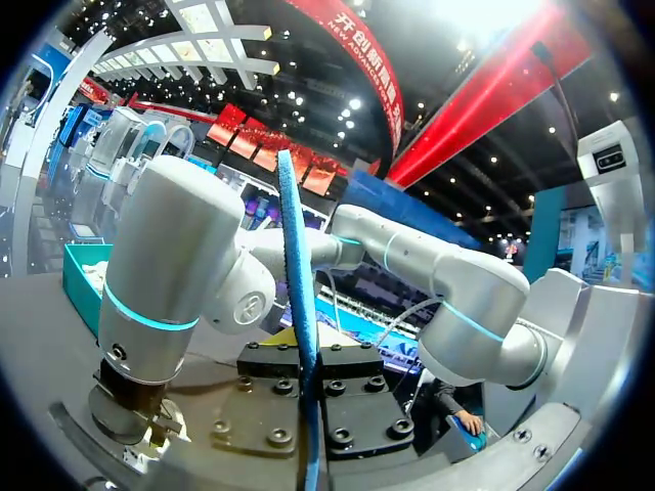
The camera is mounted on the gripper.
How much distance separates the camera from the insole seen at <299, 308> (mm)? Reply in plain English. From where the picture was taken, the insole seen at <299, 308> is about 86 millimeters away.
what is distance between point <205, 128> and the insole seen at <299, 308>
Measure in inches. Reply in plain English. The real-world distance between point <205, 128> and the insole seen at <299, 308> is approximately 318.8 inches.
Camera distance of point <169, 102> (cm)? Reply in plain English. Point <169, 102> sits 560.4 centimeters from the camera.
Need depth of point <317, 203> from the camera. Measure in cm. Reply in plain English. From where the picture was taken, point <317, 203> is about 632.9 centimeters away.
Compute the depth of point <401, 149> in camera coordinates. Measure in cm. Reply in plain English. From the viewpoint of this photo, point <401, 149> is 476.4 centimeters away.
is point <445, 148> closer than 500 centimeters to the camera Yes.
